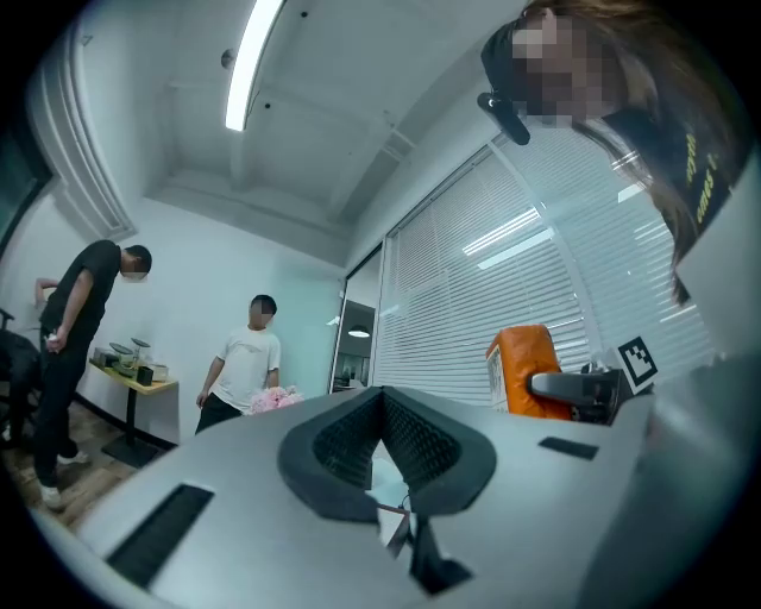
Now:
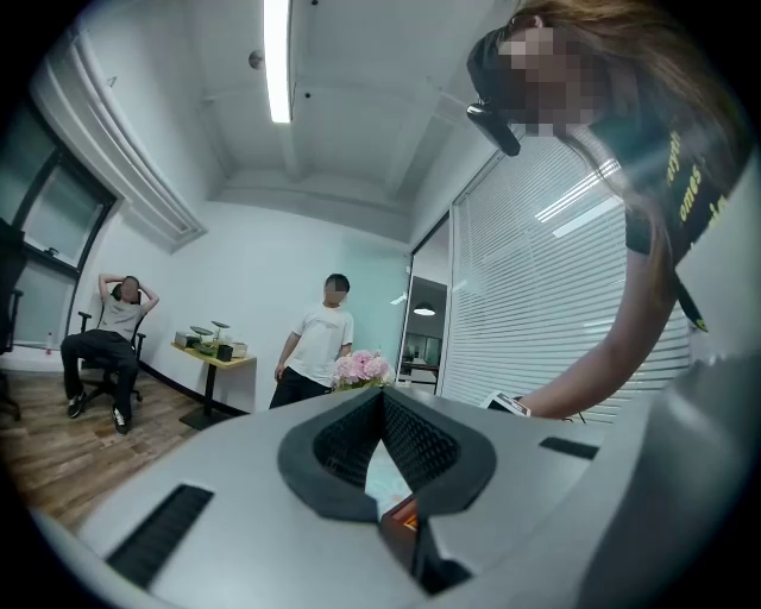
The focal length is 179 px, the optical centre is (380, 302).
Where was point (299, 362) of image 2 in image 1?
[222, 388]
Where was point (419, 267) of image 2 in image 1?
[353, 291]
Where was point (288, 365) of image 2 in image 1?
[212, 392]
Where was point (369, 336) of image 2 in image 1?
[296, 360]
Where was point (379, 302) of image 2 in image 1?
[308, 325]
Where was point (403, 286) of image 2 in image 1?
[335, 309]
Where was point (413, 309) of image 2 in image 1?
[347, 332]
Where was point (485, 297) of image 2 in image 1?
[407, 328]
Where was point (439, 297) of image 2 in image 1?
[370, 321]
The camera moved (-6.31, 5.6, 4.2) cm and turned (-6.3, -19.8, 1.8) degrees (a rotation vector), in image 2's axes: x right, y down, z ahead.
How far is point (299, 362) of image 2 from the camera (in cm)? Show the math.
Match in image 1: (222, 388)
Lens distortion: too large to triangulate
Estimated depth ~ 134.4 cm
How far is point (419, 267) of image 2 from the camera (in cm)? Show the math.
Match in image 1: (353, 291)
Lens distortion: small
Without the rotation = (353, 291) rotated by (6.3, 19.8, -1.8) degrees = (415, 271)
Shift in x = 415 - 419 = -4 px, too small to triangulate
Estimated depth ~ 236.3 cm
